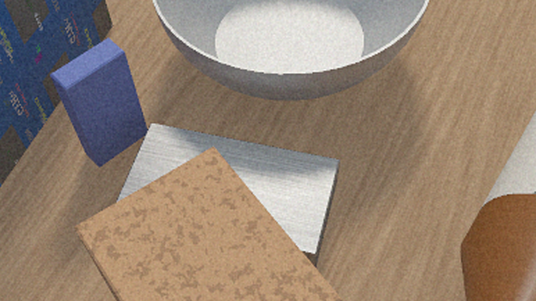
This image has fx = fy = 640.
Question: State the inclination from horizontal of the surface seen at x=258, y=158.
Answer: 0 deg

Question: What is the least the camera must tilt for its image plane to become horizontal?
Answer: 36 deg

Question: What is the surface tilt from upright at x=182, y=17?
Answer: 36 deg

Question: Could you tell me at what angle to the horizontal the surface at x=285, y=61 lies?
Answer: 0 deg

